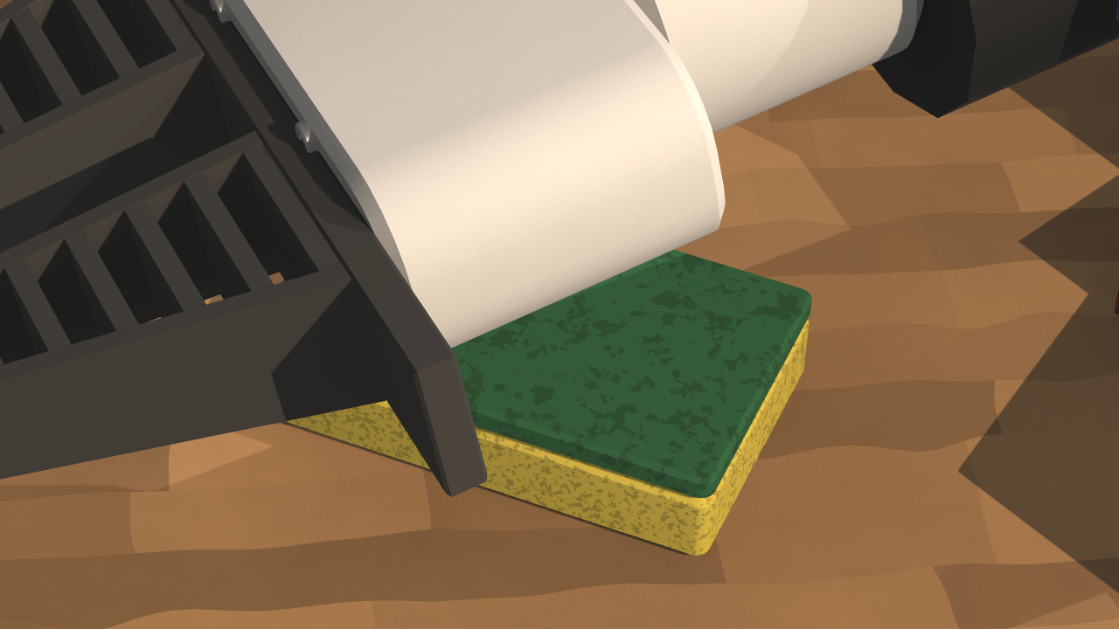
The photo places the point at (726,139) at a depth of eighty-six centimetres.
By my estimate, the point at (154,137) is fifty-one centimetres from the camera.
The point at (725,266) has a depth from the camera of seventy-nine centimetres.
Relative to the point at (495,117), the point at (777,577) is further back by twenty-eight centimetres.
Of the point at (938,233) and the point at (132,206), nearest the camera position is the point at (132,206).
